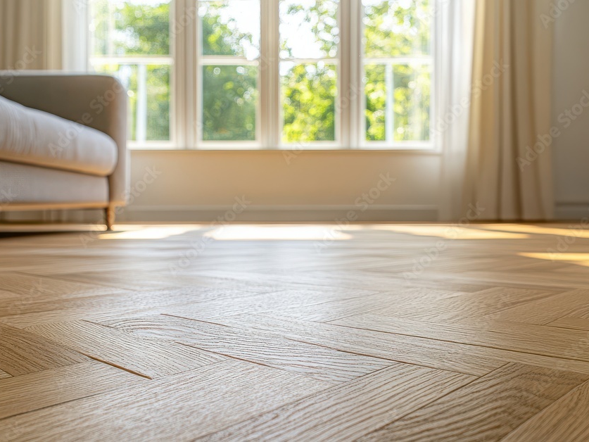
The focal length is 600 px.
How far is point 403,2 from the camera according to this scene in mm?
3490

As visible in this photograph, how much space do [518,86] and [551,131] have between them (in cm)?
33

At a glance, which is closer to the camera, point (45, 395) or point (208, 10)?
point (45, 395)

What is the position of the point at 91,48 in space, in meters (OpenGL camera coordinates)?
(-1.18, 1.00, -3.48)

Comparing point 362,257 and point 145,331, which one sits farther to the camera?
point 362,257

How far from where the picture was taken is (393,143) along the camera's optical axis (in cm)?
353

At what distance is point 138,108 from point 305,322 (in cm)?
321

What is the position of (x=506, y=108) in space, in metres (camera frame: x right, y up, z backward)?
(1.14, 0.61, -3.29)

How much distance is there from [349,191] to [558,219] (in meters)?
1.16

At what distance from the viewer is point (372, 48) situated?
138 inches

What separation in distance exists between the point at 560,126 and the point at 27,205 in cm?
288

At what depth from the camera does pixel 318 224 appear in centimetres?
296

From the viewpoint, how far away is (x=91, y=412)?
299 millimetres

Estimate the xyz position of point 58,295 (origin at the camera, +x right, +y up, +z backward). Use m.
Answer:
(-0.28, -0.09, -0.70)

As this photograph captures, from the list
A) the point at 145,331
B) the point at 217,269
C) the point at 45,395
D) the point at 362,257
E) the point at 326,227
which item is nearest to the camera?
the point at 45,395

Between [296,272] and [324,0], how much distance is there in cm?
286

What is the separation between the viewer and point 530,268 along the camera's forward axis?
1.05m

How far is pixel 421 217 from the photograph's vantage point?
3.45 metres

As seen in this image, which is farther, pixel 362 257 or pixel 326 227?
pixel 326 227

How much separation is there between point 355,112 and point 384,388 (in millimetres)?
3239

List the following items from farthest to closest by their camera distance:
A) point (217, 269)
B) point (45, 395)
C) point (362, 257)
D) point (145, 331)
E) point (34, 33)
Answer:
point (34, 33)
point (362, 257)
point (217, 269)
point (145, 331)
point (45, 395)

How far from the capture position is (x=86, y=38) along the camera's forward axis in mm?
3381

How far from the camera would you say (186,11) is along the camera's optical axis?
3.44 m
